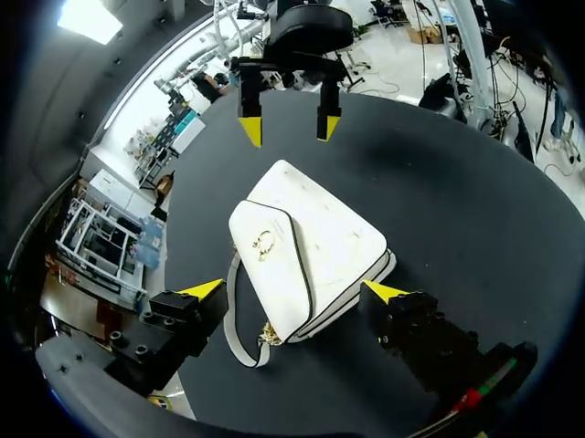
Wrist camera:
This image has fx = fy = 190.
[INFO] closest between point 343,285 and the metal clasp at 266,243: Point 343,285
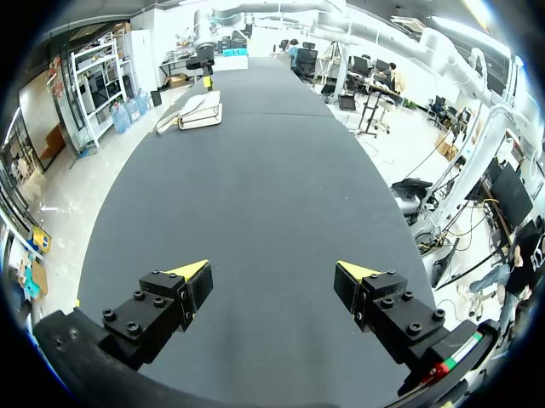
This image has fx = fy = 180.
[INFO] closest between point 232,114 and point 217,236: Point 217,236
